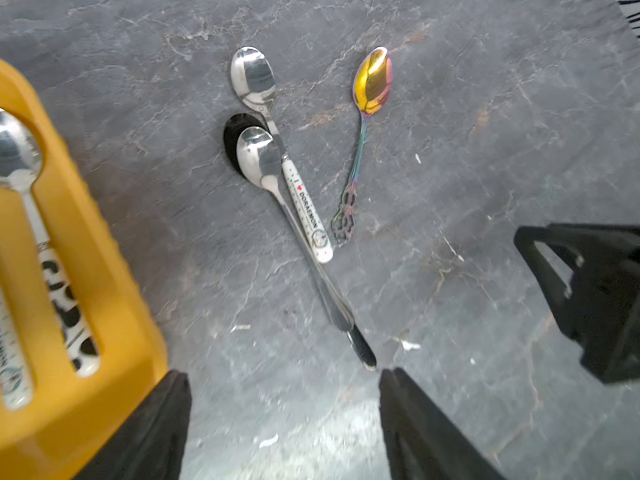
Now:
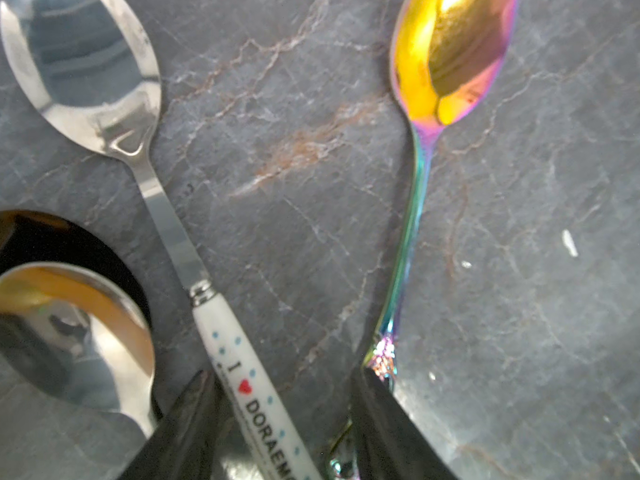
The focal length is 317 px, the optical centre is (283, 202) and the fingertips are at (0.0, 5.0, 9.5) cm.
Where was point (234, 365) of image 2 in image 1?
[296, 180]
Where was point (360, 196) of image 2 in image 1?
[342, 134]
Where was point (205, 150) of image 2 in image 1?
[288, 113]
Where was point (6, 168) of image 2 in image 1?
[219, 112]
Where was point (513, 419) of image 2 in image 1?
[400, 218]
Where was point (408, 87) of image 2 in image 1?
[359, 99]
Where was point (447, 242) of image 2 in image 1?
[374, 153]
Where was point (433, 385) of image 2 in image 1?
[369, 203]
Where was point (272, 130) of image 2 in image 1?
[312, 109]
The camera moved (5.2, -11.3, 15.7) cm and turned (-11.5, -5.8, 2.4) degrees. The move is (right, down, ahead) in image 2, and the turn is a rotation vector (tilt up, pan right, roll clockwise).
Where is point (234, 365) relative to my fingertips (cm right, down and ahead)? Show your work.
In image 1: (296, 180)
Lens distortion: small
Corrected for the turn = (296, 180) rotated by (11.5, 5.8, -2.4) degrees = (327, 112)
Shift in y = 112 − 365 = -253 px
Pixels from centre = 112 − 202 = -90 px
Depth = (focal length × move down − pixels from centre × move ahead) ÷ shift = (317 × (-11.3) − (-90) × 15.7) ÷ (-253) = (-3582.1 − (-1413)) ÷ (-253) = -2169.1 ÷ (-253) = 8.6 cm
Right of the camera ≈ -1.3 cm
Down from the camera ≈ 4.1 cm
Offset = (right, down, depth) − fingertips = (-1.3, 4.1, 8.6) − (0.0, 5.0, 9.5) = (-1.3, -0.9, -0.9) cm
If I closed now, would that point be between the fingertips? maybe
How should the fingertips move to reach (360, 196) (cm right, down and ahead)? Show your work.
In image 1: (342, 134)
Lens distortion: small, but non-square pixels can throw off triangulation
Depth ≈ 10.3 cm
Right of the camera = (x − centre x) × depth ÷ focal length = (360 − 283) × 10.3 ÷ 317 = 2.5 cm
Down from the camera = (y − centre y) × depth ÷ focal length = (196 − 202) × 10.3 ÷ 317 = -0.2 cm
Offset = (right, down, depth) − fingertips = (2.5, -0.2, 10.3) − (0.0, 5.0, 9.5) = (2.5, -5.2, 0.8) cm
If I closed now, would that point be between the fingertips? no
